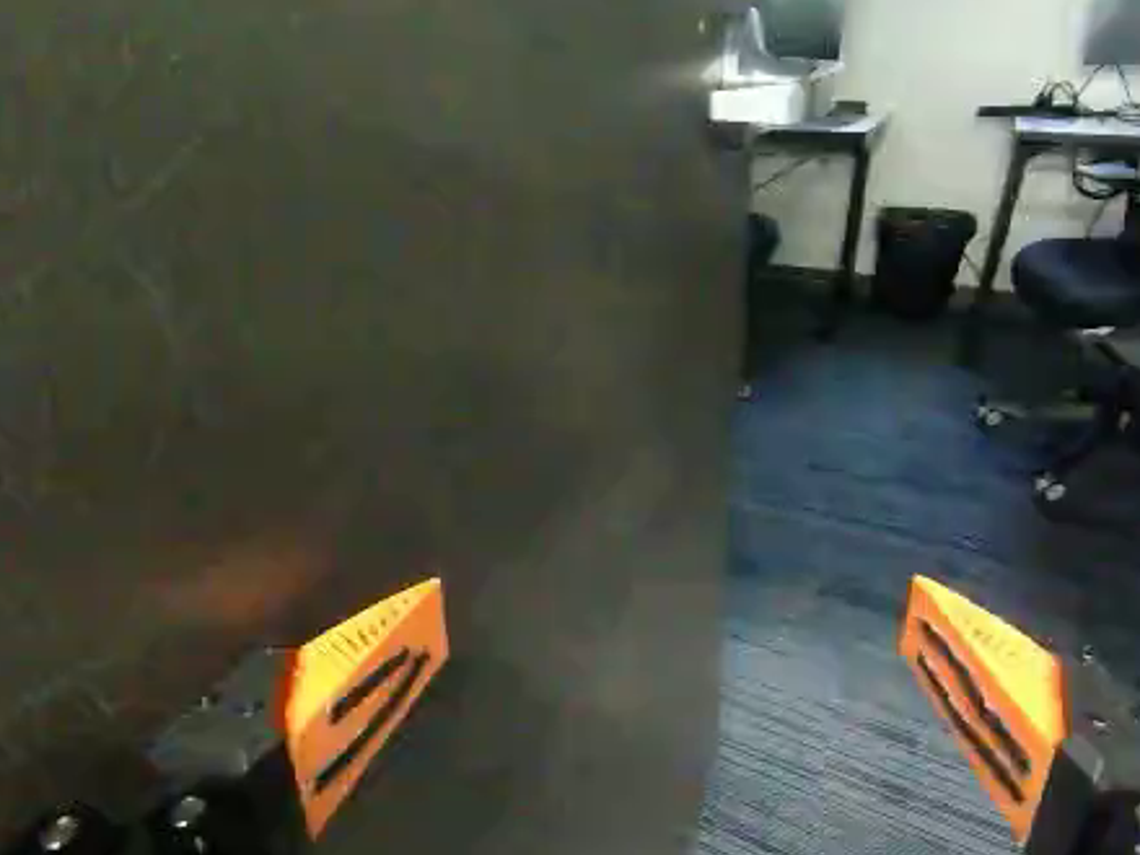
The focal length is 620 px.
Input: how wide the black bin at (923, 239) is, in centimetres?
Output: 33.0 cm
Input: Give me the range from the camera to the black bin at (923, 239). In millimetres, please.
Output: 2388 mm
